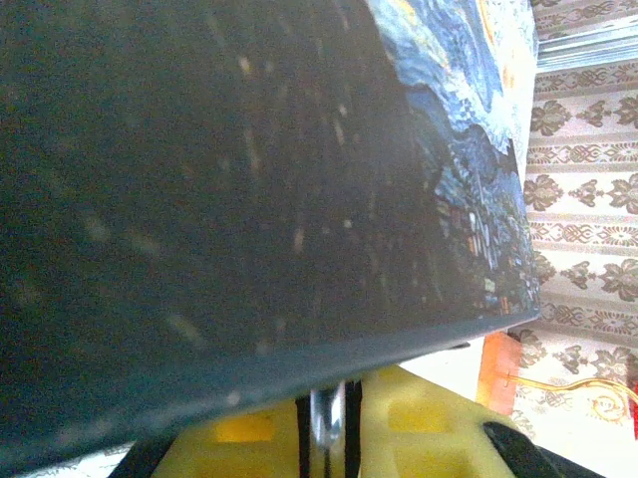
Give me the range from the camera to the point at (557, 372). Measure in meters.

0.632 m

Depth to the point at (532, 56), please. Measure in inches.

25.6 in

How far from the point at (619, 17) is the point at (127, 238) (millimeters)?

848 mm

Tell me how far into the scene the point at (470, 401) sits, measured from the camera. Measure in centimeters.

7.1 cm

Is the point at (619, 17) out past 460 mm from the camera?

yes

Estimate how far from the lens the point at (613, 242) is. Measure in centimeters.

62.2 cm

